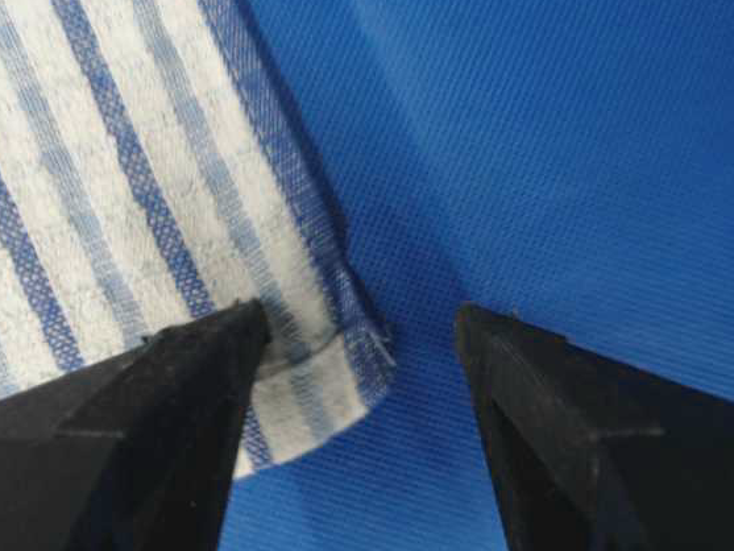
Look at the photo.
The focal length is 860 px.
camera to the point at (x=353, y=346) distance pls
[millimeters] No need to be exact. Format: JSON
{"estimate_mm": 163}
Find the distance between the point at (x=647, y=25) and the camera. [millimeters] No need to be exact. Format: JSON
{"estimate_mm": 170}
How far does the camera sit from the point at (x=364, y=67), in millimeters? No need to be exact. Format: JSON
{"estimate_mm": 168}
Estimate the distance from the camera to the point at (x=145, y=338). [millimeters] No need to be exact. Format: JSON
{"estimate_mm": 158}
